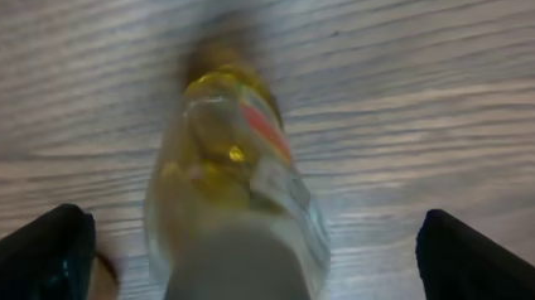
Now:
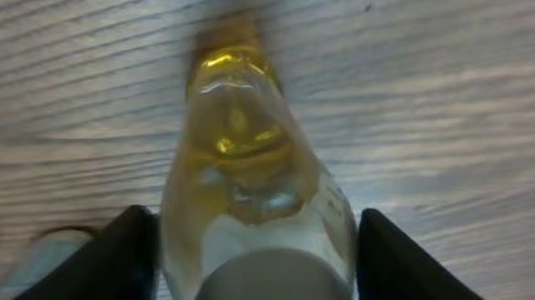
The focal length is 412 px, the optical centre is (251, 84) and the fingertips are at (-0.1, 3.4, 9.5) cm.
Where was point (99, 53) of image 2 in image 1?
[88, 74]
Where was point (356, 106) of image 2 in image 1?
[327, 123]
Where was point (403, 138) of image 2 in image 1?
[370, 152]
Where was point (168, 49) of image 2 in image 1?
[154, 70]
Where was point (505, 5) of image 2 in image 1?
[455, 30]
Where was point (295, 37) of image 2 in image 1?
[270, 59]
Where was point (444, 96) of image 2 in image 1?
[408, 113]
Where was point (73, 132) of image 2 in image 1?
[62, 149]
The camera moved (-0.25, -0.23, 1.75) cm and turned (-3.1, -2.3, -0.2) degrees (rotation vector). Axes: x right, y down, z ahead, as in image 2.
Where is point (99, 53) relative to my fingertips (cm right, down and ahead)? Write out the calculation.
Match in image 1: (88, 74)
Lens distortion: small
Without the rotation = (88, 74) rotated by (3.1, 2.3, 0.2) degrees = (106, 51)
Shift in x = 106 - 99 = 7 px, too small to triangulate
Estimated depth ≈ 20.5 cm
Right of the camera = (x - centre x) × depth / focal length = (99 - 251) × 20.5 / 412 = -7.6 cm
Down from the camera = (y - centre y) × depth / focal length = (53 - 84) × 20.5 / 412 = -1.5 cm
Offset = (right, down, depth) - fingertips = (-7.6, -1.5, 20.5) - (-0.1, 3.4, 9.5) = (-7.5, -4.9, 11.0) cm
Would closing now pinch that exact spot? no
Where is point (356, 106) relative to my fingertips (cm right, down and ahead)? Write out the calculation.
Match in image 1: (327, 123)
Lens distortion: small
Without the rotation = (327, 123) rotated by (3.1, 2.3, 0.2) degrees = (344, 101)
Shift in x = 344 - 356 = -12 px
Pixels from centre = 344 - 251 = 93 px
Depth = (focal length × move right - pixels from centre × move ahead) / shift = (412 × (-0.25) - 93 × 1.75) / (-12) = (-103 - 162.75) / (-12) = -265.75 / (-12) = 22.1 cm
Right of the camera = (x - centre x) × depth / focal length = (356 - 251) × 22.1 / 412 = 5.6 cm
Down from the camera = (y - centre y) × depth / focal length = (106 - 84) × 22.1 / 412 = 1.2 cm
Offset = (right, down, depth) - fingertips = (5.6, 1.2, 22.1) - (-0.1, 3.4, 9.5) = (5.7, -2.2, 12.6) cm
Would closing now pinch that exact spot? no
